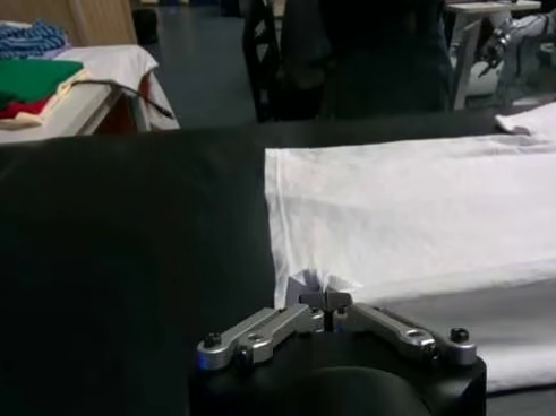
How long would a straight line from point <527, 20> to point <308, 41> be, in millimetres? Best guess: 1155 mm.
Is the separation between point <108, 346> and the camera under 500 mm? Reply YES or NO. YES.
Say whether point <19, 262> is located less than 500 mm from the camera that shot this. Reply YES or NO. YES.
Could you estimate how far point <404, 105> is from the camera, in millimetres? The depth is 1053 mm.
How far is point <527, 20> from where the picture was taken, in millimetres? It's roughly 1716 mm from the lens.
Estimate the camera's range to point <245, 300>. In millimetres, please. Roughly 300 mm.
